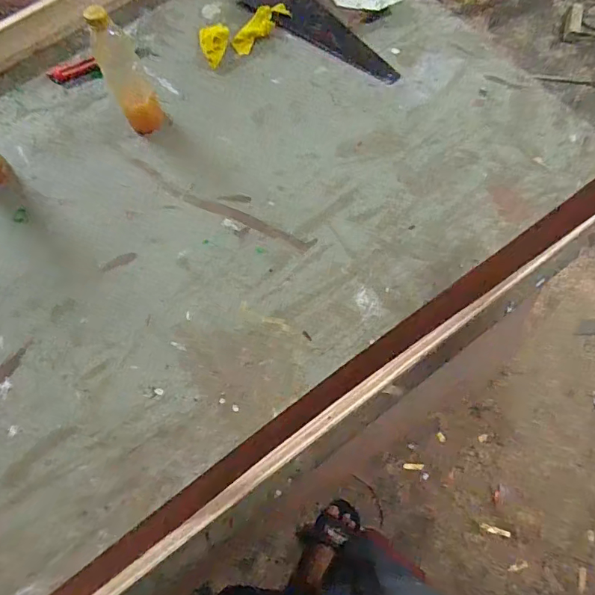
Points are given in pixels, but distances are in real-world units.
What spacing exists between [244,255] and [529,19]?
1.956 meters

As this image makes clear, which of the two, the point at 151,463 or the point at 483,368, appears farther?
the point at 483,368

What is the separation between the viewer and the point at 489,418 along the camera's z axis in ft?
4.456

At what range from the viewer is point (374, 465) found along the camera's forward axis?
4.451 feet

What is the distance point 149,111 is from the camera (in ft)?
2.370

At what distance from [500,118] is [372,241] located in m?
0.307

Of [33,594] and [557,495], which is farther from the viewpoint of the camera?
[557,495]

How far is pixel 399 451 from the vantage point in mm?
1367

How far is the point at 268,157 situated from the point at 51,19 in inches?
19.31

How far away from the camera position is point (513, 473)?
1.321 metres

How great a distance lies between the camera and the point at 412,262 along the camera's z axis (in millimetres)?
645

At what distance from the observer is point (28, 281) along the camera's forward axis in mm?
698

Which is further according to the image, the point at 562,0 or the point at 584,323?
the point at 562,0

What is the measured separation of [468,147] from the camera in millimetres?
714

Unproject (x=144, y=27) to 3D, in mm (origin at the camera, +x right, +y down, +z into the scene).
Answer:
(-279, -492, 824)

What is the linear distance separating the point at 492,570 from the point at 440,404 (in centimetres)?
46.5

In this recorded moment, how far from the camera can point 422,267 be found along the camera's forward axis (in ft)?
2.100

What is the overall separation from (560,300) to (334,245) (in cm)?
117.9

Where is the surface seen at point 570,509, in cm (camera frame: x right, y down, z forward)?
(77.3, 60.0, 128.0)

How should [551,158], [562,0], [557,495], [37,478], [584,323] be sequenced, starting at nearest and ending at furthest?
[37,478], [551,158], [557,495], [584,323], [562,0]

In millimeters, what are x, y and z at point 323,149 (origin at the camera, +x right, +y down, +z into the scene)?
(41, -238, 726)

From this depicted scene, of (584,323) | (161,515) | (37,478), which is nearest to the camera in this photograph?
(161,515)

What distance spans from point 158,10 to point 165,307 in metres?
0.586
